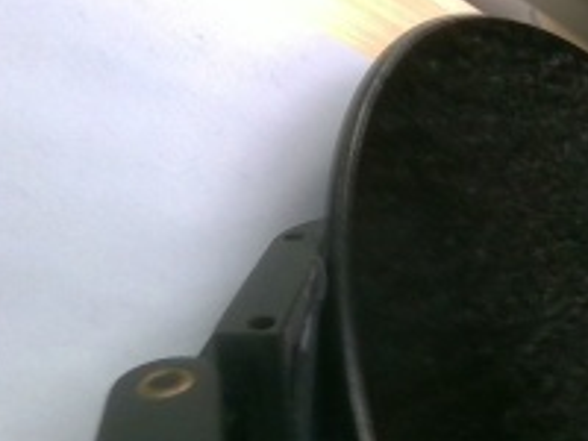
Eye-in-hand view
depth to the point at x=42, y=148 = 10 cm
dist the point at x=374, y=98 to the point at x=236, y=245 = 3 cm
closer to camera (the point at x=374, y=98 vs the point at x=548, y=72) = The point at x=374, y=98
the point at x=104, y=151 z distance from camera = 10 cm
